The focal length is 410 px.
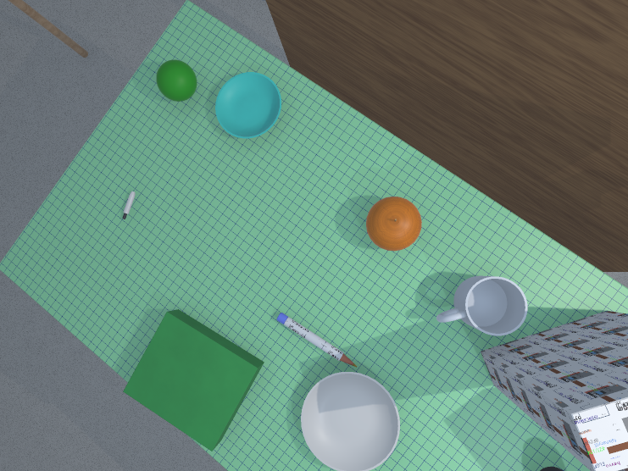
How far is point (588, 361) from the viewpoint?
0.449 metres

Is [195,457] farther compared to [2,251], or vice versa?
[2,251]

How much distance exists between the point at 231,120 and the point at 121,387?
114.6 cm

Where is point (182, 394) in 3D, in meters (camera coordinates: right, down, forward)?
(-0.208, 0.252, 0.636)

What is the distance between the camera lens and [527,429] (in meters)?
0.610

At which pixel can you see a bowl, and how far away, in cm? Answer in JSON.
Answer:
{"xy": [350, 422], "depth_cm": 63.8}

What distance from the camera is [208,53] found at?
72.9 centimetres

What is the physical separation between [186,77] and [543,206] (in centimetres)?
84.4

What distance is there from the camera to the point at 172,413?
63.5 centimetres

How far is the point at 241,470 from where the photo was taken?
657 mm

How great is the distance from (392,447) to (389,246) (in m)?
0.301

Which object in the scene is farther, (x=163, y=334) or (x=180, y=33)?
(x=180, y=33)

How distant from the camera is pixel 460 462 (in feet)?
2.025

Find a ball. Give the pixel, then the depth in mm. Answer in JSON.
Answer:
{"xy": [176, 80], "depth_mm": 666}

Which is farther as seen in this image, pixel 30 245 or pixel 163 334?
pixel 30 245

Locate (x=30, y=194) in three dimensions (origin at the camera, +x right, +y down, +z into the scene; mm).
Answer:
(-1068, -155, 1518)

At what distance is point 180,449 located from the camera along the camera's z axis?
53.62 inches

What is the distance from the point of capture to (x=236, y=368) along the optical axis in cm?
62.9

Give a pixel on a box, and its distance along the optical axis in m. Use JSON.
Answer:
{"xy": [193, 378], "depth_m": 0.636}

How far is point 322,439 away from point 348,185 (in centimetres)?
40.9
